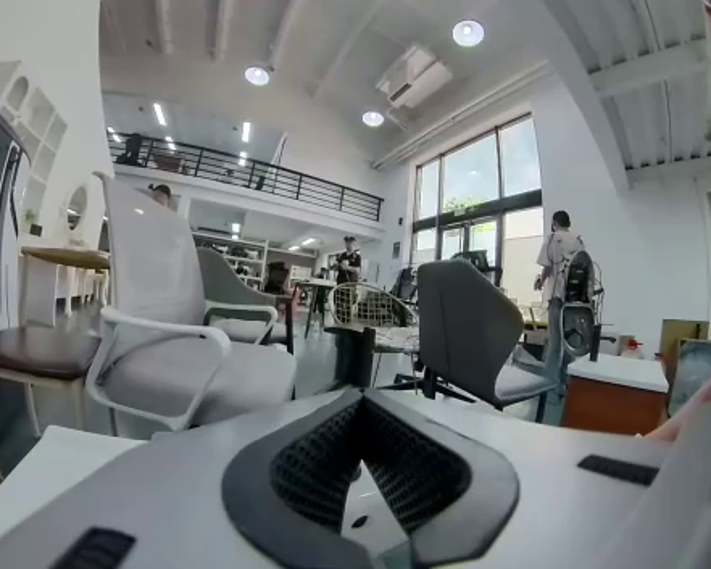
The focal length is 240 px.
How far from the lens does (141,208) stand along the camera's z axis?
53.0cm

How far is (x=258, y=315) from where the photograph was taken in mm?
958

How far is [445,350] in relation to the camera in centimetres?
77.0

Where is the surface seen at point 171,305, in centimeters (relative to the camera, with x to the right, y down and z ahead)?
(-55.8, 6.9, 63.8)

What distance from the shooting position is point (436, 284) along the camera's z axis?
2.561 feet

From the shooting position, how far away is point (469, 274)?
2.146 ft

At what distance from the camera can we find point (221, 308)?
0.90m

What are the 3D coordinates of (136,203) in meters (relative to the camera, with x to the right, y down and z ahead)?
(-0.600, -0.212, 0.508)

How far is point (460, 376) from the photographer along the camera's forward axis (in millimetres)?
718

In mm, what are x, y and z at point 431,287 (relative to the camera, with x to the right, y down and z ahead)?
(258, 12, 806)

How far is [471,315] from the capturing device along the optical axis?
2.192ft

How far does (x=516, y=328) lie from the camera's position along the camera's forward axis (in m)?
0.58
